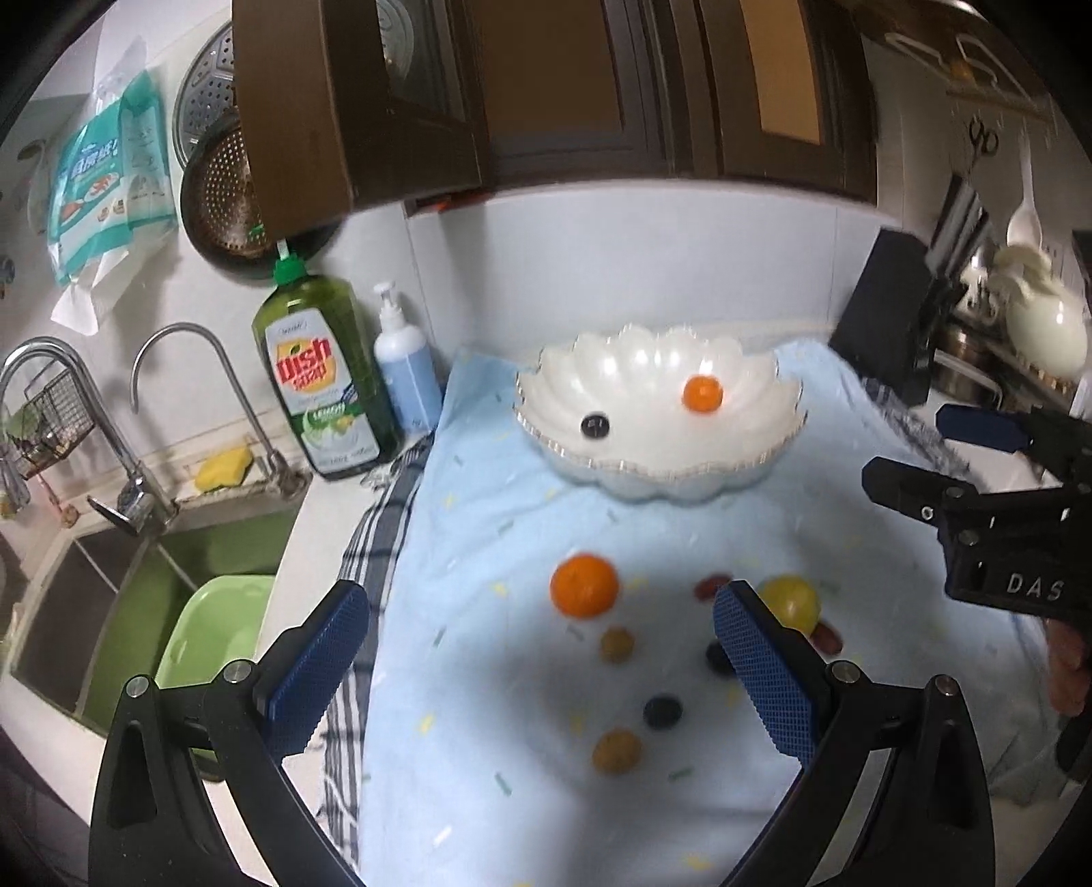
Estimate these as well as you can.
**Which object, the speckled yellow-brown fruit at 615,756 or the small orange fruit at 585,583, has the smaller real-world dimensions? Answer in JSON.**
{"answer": "speckled yellow-brown fruit"}

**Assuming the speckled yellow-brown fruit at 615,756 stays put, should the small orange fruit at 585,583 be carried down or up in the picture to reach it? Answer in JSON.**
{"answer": "down"}

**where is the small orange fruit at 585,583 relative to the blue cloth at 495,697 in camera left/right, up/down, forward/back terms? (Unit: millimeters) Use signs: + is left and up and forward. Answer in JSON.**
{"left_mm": -57, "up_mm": 69, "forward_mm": 28}

